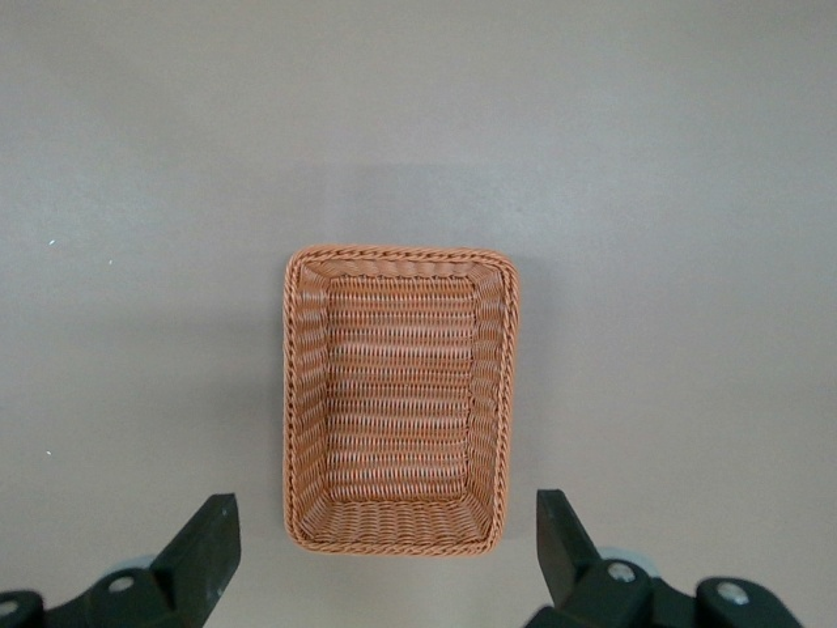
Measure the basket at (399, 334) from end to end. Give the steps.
Physical size ≈ 33.8 cm
Endpoints: (395, 554), (402, 248)
Apparent size = sqrt((402 - 395)^2 + (554 - 248)^2) = 306 px
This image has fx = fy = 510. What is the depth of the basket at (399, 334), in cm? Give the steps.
Distance from the camera = focal length * physical size / apparent size = 510 * 33.8 / 306 = 56.3 cm
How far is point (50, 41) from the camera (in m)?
0.548
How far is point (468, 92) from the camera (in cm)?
55.4
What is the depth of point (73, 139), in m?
0.560
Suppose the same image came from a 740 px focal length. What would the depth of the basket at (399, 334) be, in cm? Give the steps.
Distance from the camera = focal length * physical size / apparent size = 740 * 33.8 / 306 = 81.7 cm
